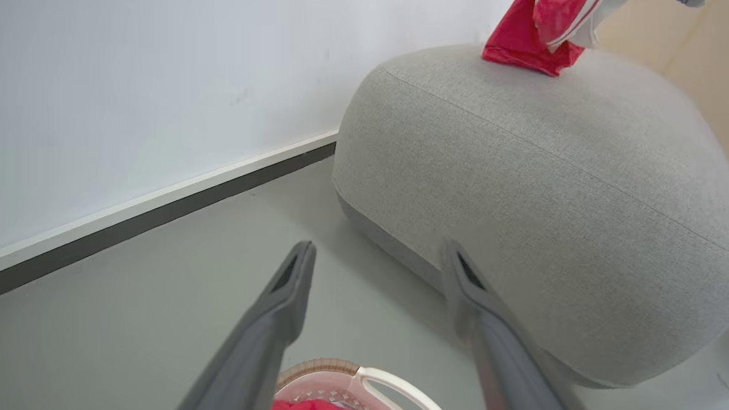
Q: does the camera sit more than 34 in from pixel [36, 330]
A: No
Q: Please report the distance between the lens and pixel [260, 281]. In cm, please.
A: The depth is 51.5 cm.
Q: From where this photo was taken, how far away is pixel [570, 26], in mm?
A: Approximately 384 mm.
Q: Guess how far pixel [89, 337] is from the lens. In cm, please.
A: Roughly 39.3 cm from the viewpoint.
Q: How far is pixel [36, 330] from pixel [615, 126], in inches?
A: Straight line: 31.2 in.
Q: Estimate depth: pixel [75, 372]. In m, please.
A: Maybe 0.359 m.
